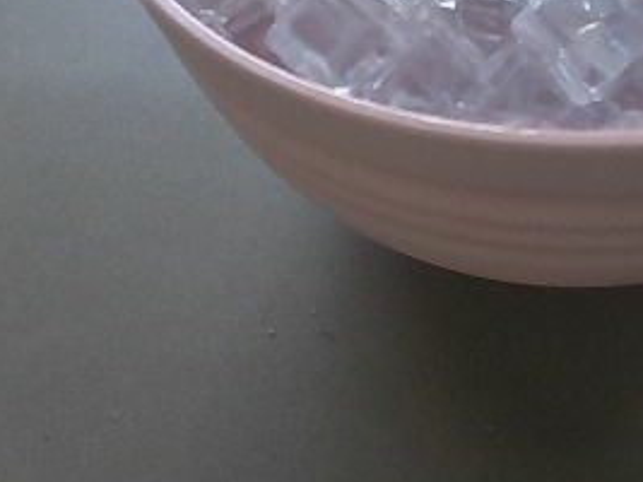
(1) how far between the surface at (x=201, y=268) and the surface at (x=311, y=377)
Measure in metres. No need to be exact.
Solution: Estimated: 0.04 metres.
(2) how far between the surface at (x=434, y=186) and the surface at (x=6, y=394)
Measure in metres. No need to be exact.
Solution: Estimated: 0.13 metres.
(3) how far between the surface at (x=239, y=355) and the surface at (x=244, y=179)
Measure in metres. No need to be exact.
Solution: Estimated: 0.05 metres.
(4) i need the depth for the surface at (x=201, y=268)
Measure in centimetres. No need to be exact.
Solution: Depth: 29 centimetres.
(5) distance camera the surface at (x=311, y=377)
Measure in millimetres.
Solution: Its depth is about 266 millimetres.
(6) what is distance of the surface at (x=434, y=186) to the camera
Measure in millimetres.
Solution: Roughly 191 millimetres.
